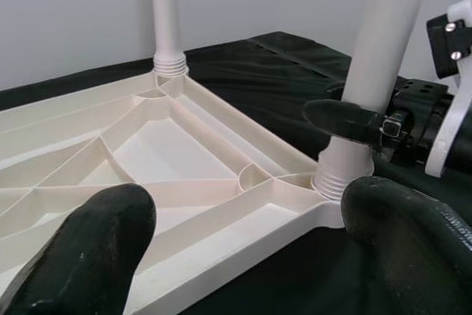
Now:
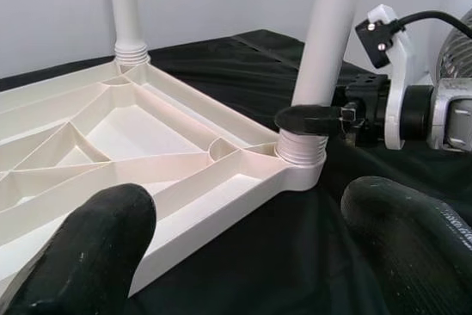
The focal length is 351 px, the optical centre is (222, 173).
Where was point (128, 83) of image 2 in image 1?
[163, 97]
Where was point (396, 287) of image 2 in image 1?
on the gripper
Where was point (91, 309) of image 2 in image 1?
on the gripper
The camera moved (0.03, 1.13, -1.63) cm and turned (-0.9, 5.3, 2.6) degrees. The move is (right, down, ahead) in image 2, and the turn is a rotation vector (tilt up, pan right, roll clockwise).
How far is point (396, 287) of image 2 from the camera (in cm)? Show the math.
In image 1: it moves with the camera, so can't triangulate
Estimated depth ≈ 7.7 cm
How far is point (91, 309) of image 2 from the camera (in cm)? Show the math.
In image 1: it moves with the camera, so can't triangulate
Estimated depth ≈ 6.2 cm
